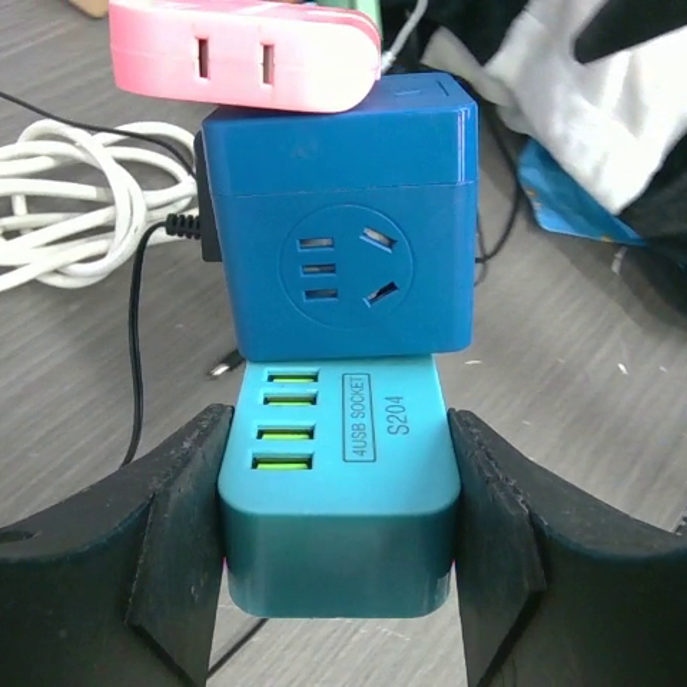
In a y-up frame laid over the photo, is the y component of the offset vector from the blue socket block located at column 337, row 485 toward the pink adapter positive or negative?
[A] positive
[B] negative
[A]
In pixel coordinates where y counts downward from the top row, which of the pink adapter or the blue socket block located at column 337, row 485 has the larger y value?
[A] the pink adapter
[B] the blue socket block
[B]
